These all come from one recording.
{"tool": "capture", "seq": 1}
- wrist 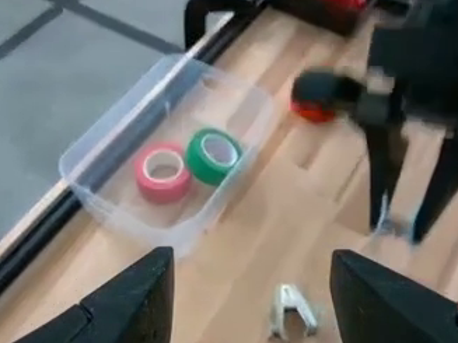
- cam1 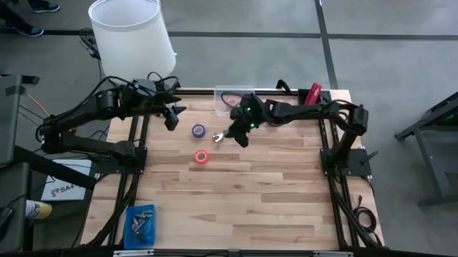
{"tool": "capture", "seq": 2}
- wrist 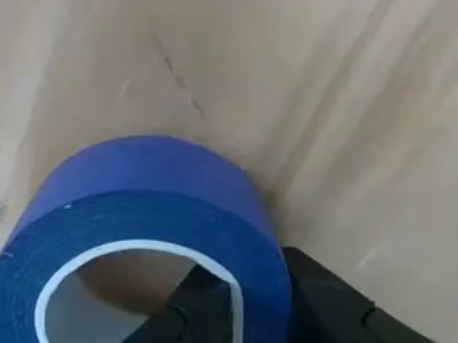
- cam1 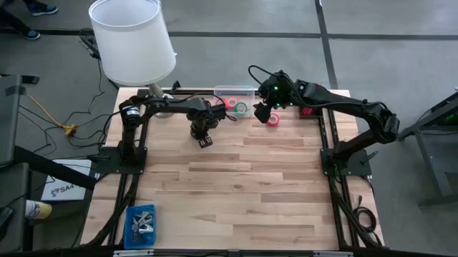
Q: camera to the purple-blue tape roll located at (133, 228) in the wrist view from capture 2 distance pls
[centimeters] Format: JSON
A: {"estimate_cm": 7.8}
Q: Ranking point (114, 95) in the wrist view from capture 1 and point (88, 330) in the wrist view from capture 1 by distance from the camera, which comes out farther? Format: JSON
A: {"estimate": "point (114, 95) in the wrist view from capture 1"}
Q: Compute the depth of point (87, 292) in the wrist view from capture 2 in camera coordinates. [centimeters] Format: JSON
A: {"estimate_cm": 10.7}
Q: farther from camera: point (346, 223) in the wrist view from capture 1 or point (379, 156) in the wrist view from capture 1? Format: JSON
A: {"estimate": "point (346, 223) in the wrist view from capture 1"}
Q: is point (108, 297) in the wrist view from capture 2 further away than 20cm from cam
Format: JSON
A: {"estimate": false}
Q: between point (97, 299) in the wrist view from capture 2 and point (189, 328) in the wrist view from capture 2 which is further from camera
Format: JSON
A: {"estimate": "point (97, 299) in the wrist view from capture 2"}
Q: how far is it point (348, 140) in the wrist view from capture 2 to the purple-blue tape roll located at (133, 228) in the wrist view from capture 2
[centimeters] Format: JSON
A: {"estimate_cm": 5.0}
